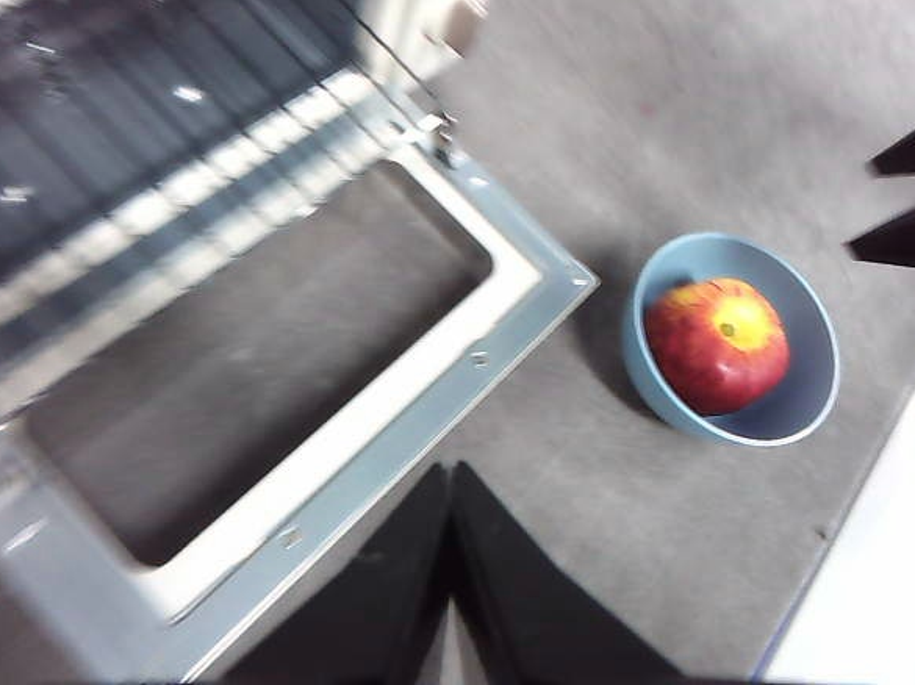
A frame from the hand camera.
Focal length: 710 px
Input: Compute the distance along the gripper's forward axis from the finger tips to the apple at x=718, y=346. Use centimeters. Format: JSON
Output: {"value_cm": 23.2}
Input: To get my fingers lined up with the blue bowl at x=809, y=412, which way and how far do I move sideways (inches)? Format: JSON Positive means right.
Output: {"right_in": 7.5}
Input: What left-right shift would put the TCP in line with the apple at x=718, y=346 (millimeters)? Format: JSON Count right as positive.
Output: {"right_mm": 136}
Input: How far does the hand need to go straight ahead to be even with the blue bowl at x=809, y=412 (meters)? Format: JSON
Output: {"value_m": 0.233}
